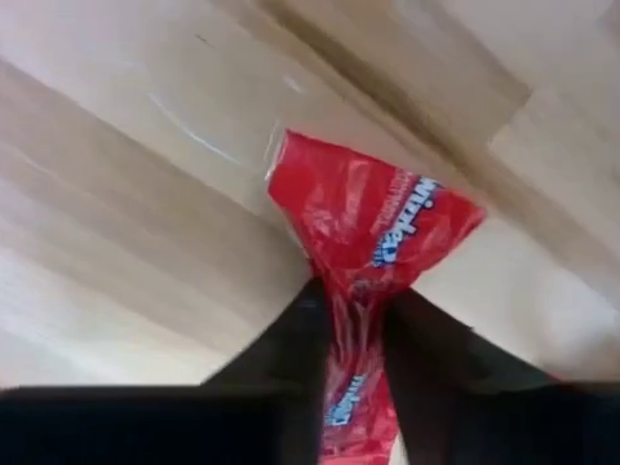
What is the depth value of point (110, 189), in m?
0.097 m.
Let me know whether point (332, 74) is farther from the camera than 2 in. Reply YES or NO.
YES.
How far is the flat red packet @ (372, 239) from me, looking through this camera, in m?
0.091 m.
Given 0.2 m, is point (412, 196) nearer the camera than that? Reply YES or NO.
YES.
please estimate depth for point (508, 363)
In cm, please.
6.4 cm.
